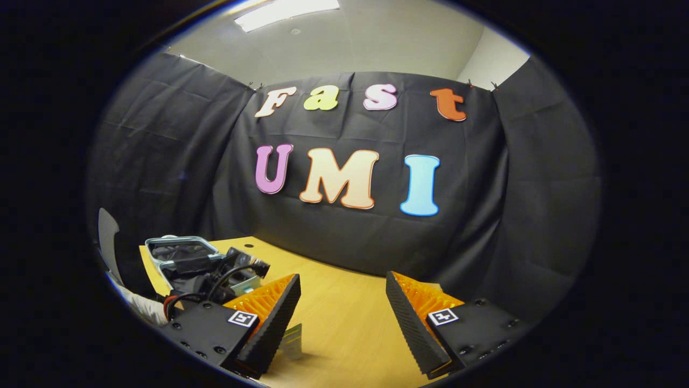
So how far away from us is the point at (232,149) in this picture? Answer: 1.024 m.
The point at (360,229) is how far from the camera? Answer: 0.756 m.
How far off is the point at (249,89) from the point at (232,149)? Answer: 0.728 m.
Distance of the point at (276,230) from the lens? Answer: 0.892 m.
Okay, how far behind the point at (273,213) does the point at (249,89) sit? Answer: 0.193 m.
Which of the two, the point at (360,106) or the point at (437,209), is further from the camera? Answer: The point at (360,106).
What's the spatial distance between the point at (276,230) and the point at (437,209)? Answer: 0.831 m.
